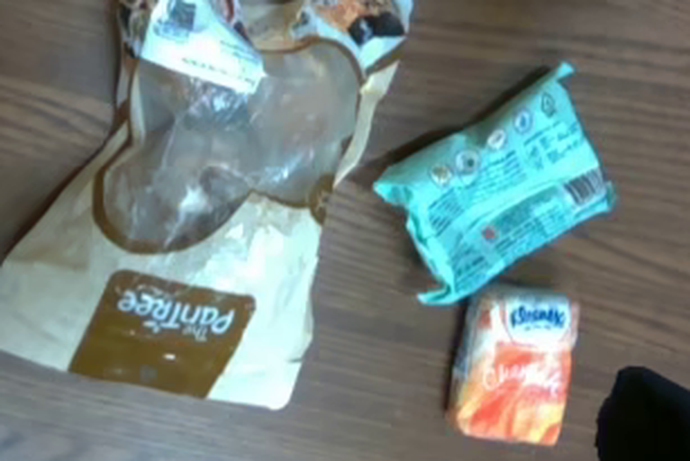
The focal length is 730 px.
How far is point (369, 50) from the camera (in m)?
0.316
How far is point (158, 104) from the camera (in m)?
0.305
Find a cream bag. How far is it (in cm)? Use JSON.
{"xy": [149, 295], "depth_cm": 31.1}
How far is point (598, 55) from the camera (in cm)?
38.3
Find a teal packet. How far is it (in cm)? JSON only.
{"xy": [504, 183], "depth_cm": 35.1}
